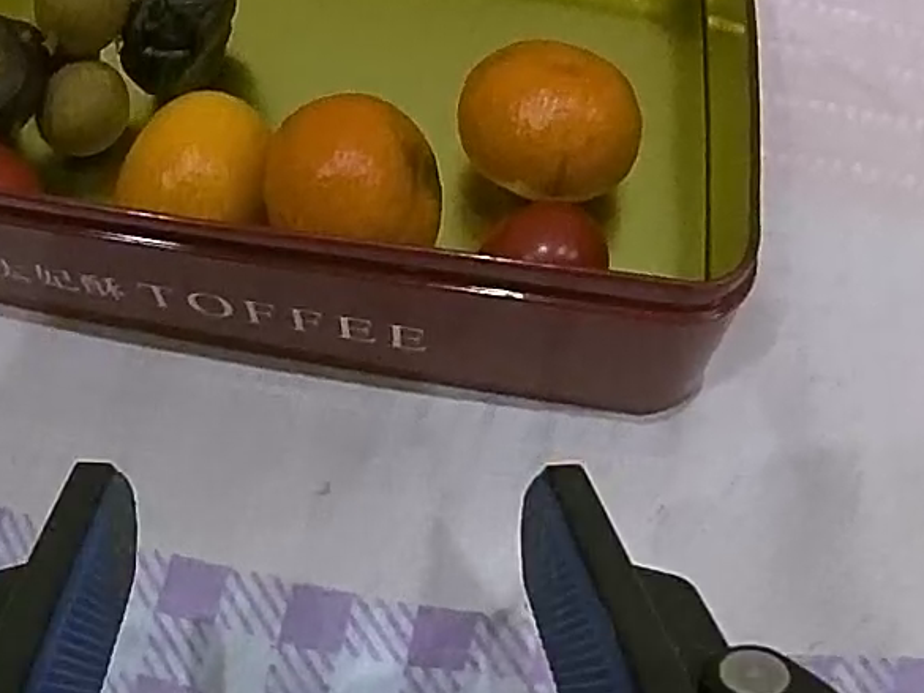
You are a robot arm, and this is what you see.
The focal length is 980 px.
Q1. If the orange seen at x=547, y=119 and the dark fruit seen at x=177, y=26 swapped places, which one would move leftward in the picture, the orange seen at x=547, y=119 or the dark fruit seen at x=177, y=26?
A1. the orange

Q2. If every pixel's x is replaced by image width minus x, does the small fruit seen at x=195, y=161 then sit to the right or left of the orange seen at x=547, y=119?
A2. right

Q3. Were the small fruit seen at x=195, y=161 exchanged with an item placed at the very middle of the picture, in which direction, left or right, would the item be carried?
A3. left

